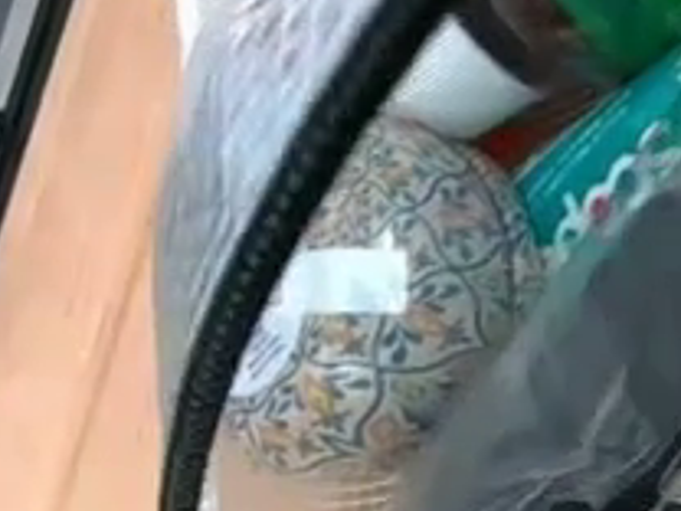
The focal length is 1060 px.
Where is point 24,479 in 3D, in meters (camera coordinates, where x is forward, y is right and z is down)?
(0.294, -0.081, 0.060)

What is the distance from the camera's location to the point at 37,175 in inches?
13.27

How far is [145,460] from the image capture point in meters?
0.264

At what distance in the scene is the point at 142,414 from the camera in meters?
0.270

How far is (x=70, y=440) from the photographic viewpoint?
287 mm

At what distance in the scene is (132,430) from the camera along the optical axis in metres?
0.270

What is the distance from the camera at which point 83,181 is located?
321 millimetres

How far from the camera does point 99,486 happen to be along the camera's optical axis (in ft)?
0.894

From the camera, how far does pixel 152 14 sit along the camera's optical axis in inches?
12.71

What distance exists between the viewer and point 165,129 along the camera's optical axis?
0.302 meters
